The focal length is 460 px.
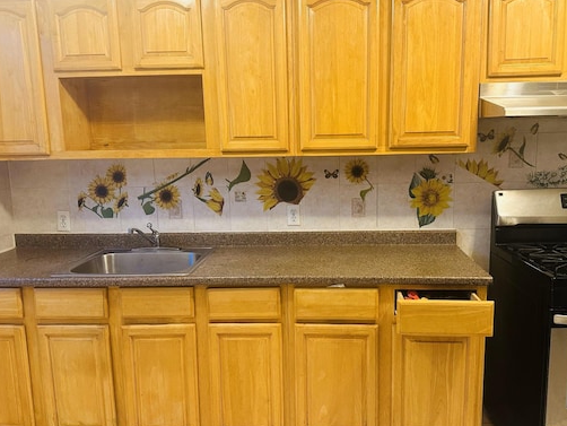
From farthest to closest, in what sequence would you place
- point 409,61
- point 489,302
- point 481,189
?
point 481,189, point 409,61, point 489,302

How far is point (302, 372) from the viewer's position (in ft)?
6.45

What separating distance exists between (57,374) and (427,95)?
2.04m

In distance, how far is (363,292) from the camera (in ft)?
6.20

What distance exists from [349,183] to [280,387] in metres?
1.07

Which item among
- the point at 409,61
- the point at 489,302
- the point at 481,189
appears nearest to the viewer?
the point at 489,302

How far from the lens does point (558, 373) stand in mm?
1713

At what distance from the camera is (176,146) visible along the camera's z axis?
2441mm

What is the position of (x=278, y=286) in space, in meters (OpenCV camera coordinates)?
(-0.02, 0.31, 1.94)

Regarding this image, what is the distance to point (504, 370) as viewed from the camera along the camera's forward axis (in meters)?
2.09

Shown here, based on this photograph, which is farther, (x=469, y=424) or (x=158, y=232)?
(x=158, y=232)

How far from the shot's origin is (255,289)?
1.94 meters

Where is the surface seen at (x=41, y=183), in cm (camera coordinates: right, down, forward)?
(-131, -16, 255)

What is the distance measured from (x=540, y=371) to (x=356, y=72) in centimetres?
144

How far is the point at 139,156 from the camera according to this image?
86.1 inches

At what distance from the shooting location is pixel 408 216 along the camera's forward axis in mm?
2402

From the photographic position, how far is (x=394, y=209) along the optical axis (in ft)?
7.90

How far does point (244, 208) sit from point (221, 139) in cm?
47

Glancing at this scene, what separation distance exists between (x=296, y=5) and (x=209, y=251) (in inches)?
49.6

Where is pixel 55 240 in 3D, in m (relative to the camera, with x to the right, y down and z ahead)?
(-1.24, 0.15, 2.56)

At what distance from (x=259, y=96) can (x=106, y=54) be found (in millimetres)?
714

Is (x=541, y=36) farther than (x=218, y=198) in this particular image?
No

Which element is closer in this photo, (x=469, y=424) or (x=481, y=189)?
(x=469, y=424)
